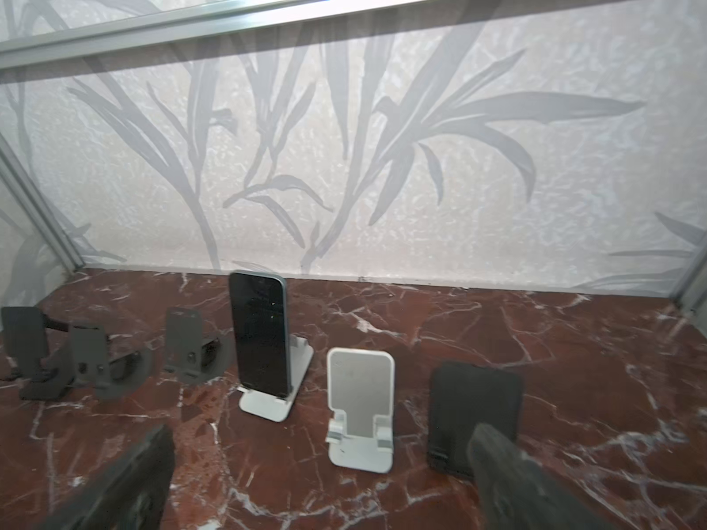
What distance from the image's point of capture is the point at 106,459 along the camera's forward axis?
0.32 metres

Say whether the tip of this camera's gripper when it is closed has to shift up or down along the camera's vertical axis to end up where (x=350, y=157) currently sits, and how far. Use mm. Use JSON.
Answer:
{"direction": "up", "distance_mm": 211}

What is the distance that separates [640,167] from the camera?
449 mm

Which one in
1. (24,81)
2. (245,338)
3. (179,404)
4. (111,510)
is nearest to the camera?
(111,510)

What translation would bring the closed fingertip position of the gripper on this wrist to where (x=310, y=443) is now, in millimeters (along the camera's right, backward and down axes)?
(-41, -243, 140)

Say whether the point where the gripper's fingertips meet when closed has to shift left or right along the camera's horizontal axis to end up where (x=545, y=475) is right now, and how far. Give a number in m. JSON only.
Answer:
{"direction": "right", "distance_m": 0.056}

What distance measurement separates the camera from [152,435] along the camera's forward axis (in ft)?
0.26

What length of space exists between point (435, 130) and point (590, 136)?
195 millimetres

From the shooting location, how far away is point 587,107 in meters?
0.42

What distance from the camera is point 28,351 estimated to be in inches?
14.22

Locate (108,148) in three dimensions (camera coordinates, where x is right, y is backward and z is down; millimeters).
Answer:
(-460, -509, -203)

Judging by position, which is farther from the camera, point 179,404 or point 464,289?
point 464,289

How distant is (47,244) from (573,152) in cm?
103.0

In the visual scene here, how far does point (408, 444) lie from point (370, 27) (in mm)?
473

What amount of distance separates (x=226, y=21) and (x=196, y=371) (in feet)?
1.39

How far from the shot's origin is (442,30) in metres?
0.39

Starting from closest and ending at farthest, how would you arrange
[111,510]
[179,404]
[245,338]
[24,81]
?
1. [111,510]
2. [245,338]
3. [179,404]
4. [24,81]

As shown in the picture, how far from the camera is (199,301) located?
527 mm

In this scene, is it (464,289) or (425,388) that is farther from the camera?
(464,289)

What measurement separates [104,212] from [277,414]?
0.57 m

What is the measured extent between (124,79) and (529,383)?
71.9 cm

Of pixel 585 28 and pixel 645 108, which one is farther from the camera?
pixel 645 108

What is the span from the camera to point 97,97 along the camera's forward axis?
1.516 feet

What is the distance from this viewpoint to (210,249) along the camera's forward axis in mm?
610

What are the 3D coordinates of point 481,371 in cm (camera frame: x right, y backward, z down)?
(11.4, -28.6, 9.0)

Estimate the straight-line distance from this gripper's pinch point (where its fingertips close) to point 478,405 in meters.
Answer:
0.24

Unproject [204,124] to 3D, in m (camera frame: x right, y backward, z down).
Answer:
(-0.250, -0.473, -0.218)
